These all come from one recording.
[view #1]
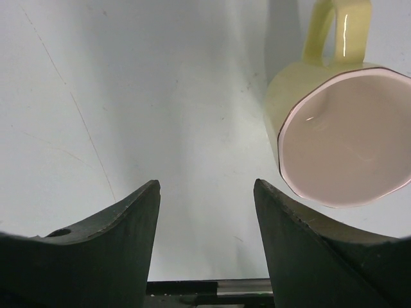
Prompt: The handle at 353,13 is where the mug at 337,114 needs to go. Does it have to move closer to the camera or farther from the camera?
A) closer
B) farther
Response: A

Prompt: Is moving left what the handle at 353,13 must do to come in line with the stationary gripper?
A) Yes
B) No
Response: A

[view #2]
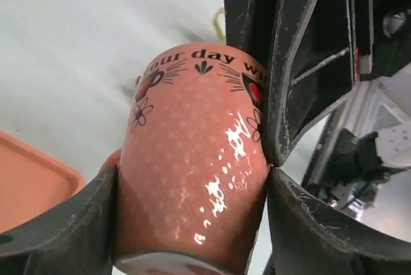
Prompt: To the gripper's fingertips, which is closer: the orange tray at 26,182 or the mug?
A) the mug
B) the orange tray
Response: A

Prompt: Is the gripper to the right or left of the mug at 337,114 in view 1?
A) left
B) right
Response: A

